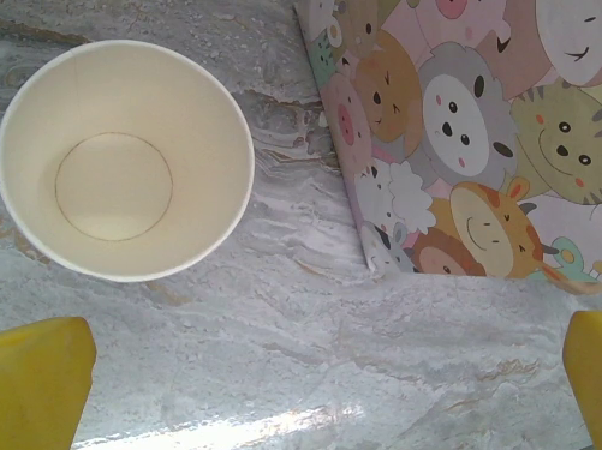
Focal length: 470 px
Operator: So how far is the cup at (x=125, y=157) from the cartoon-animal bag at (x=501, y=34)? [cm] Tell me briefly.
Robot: I get 20.5 cm.
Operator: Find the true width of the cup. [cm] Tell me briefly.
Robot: I'd put it at 8.6 cm.
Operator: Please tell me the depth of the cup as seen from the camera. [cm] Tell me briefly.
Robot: Around 26.6 cm.
